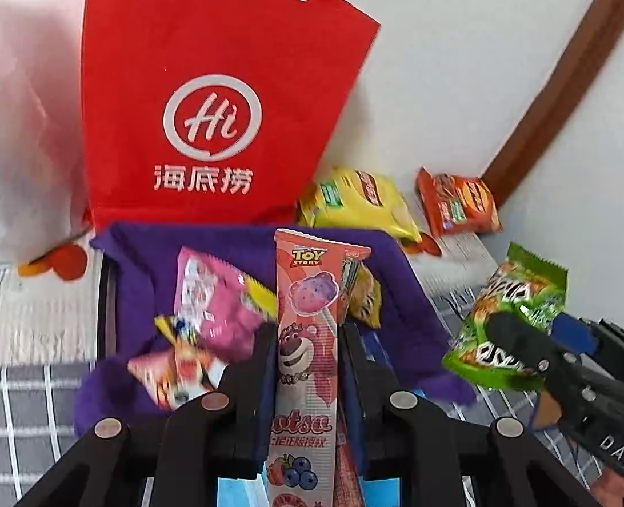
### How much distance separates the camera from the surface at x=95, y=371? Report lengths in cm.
21.2 cm

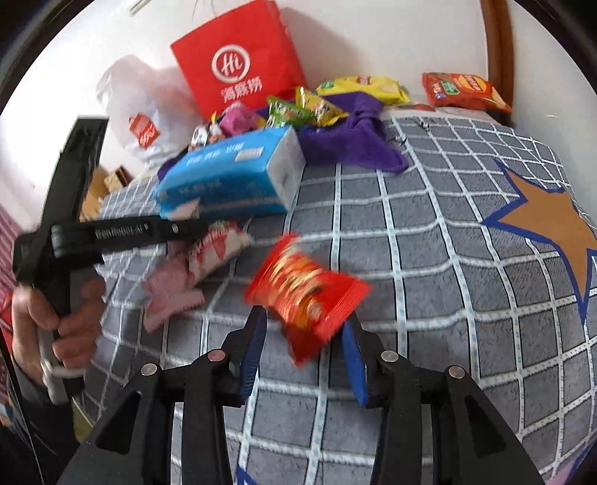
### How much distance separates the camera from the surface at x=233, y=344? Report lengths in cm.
8.4 cm

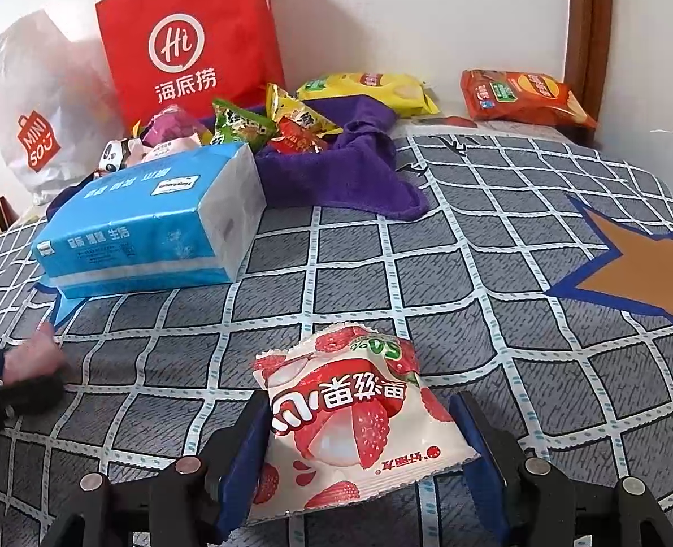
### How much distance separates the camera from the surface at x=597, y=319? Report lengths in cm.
13.3 cm

